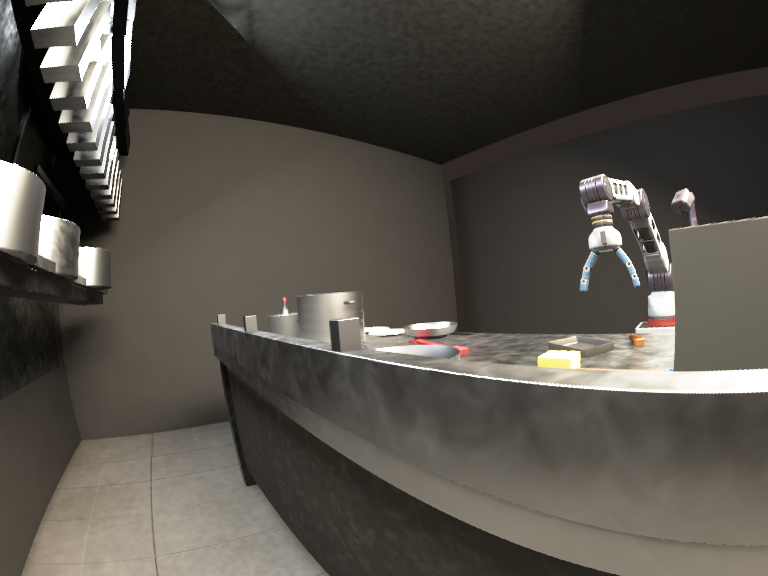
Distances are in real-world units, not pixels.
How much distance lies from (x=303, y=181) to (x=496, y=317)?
12.438 ft

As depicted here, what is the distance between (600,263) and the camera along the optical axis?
12.386 feet

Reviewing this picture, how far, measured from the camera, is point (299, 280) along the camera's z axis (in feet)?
10.687

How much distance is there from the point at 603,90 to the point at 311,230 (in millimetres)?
3670

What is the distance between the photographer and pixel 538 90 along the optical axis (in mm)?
2676

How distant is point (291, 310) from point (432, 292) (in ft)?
6.887

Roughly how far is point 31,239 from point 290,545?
4.895 ft

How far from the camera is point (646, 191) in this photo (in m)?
3.123

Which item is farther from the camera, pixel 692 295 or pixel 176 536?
pixel 176 536

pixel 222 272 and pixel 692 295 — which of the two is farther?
pixel 222 272

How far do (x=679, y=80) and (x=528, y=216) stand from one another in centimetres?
314.1

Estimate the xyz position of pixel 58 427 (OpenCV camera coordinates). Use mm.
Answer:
(-2400, 1029, 1307)

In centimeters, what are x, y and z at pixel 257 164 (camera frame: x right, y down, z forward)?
(-132.9, -129.7, 301.1)

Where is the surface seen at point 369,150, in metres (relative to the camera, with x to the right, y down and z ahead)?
(-0.192, -1.816, 3.960)

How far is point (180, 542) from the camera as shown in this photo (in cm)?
94.3

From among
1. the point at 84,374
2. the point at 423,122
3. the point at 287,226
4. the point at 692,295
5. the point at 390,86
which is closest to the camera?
the point at 692,295

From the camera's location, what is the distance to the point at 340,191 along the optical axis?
3.643 m

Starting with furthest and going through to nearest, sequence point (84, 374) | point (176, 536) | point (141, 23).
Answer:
point (84, 374) > point (141, 23) > point (176, 536)

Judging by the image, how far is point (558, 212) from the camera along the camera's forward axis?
13.890ft

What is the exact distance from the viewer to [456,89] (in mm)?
2776

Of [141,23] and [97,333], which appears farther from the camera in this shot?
[97,333]

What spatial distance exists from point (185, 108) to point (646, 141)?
5604mm

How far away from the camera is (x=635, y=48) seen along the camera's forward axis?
166.6cm
